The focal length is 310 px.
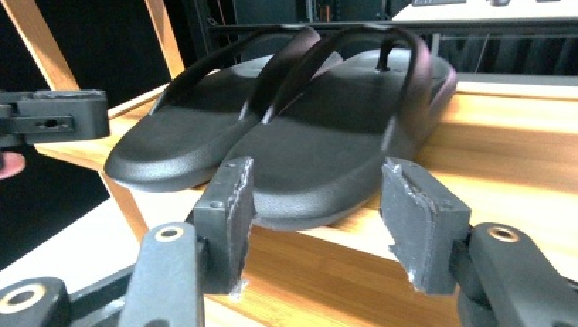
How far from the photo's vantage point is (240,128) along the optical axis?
20.3cm

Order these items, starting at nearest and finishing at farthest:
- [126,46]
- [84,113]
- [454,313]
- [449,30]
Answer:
1. [84,113]
2. [454,313]
3. [449,30]
4. [126,46]

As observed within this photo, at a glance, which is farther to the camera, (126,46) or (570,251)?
(126,46)

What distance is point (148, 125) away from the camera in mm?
223

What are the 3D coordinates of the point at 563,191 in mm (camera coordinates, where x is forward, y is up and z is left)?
(160, -15, -144)

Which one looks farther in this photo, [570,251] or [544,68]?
[544,68]

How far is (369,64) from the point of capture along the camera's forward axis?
0.308 meters

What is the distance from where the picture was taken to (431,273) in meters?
0.075

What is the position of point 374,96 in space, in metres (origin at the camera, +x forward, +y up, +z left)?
(0.236, 0.051, -0.066)

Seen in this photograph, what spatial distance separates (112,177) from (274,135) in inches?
3.89

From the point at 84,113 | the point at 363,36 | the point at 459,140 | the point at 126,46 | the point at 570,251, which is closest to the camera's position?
the point at 570,251

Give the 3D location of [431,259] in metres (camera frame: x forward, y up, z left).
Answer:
(0.074, -0.023, -0.034)

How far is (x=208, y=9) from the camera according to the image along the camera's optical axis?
4.679 ft

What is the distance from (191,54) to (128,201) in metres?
1.276

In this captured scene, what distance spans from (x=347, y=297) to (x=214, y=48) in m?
1.443

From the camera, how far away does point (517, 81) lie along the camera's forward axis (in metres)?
1.442

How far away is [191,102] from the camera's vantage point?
0.824 feet

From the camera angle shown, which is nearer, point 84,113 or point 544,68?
point 84,113

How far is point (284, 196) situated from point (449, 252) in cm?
8.3

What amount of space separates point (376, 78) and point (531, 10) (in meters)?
1.093

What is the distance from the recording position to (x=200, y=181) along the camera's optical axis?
184mm

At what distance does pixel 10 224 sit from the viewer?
3.127 feet

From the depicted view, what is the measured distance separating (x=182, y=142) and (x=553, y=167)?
223 mm
